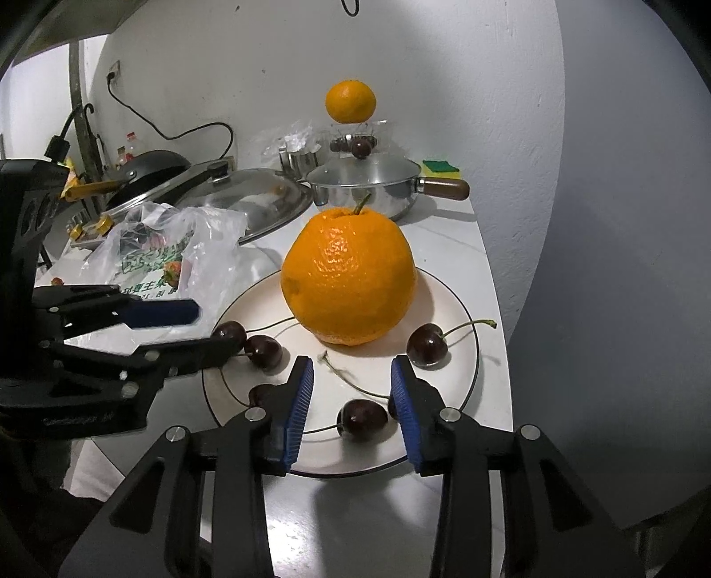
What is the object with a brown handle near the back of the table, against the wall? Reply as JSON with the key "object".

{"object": "cooking pot with a lid"}

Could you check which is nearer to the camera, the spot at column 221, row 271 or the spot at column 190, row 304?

spot at column 190, row 304

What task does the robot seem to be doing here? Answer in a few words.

picking up fruit

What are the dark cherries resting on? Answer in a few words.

a white plate

